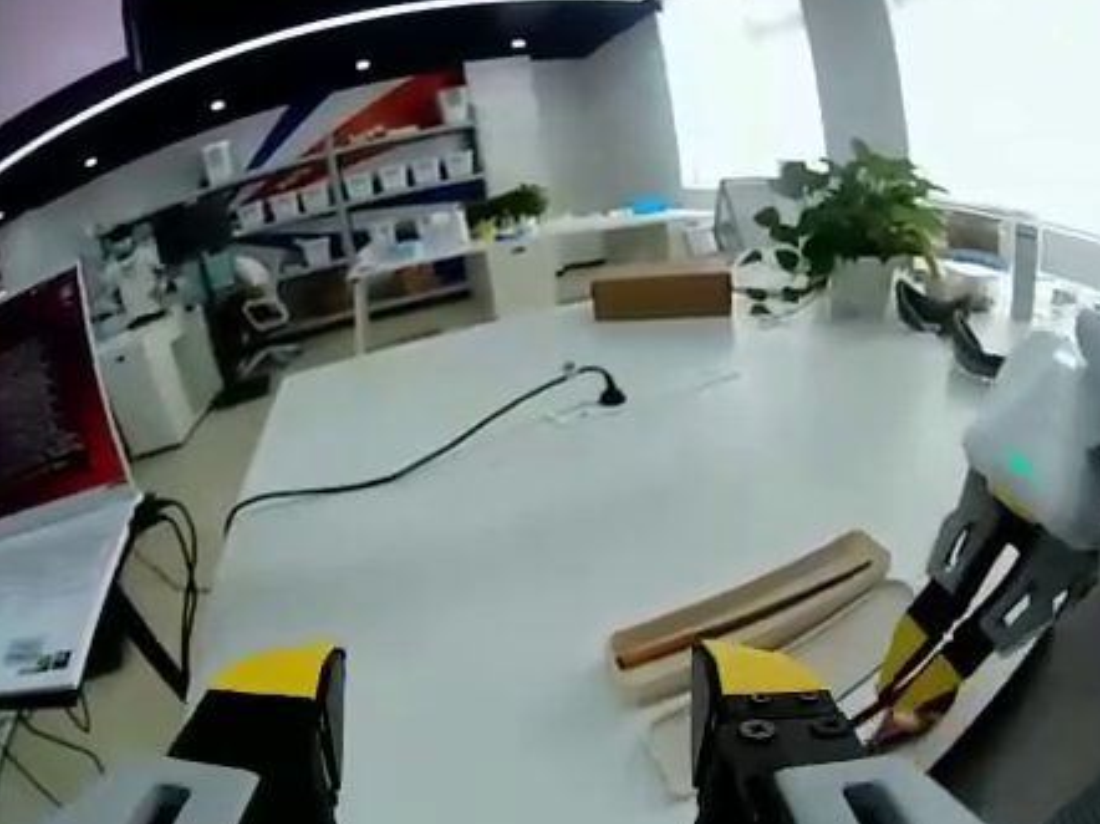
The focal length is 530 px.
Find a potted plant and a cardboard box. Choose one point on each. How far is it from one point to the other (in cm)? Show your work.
Potted plant: at (867, 217), depth ≈ 85.6 cm
Cardboard box: at (668, 290), depth ≈ 106.9 cm
Difference in the image plane ≈ 40.8 cm
Depth difference = 106.9 - 85.6 = 21.3 cm
Straight-line distance = sqrt(difference in the image plane^2 + depth difference^2) = sqrt(40.8^2 + 21.3^2) = 46.0 cm
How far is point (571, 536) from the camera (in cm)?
48.4
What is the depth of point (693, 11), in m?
3.339
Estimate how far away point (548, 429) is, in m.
0.699
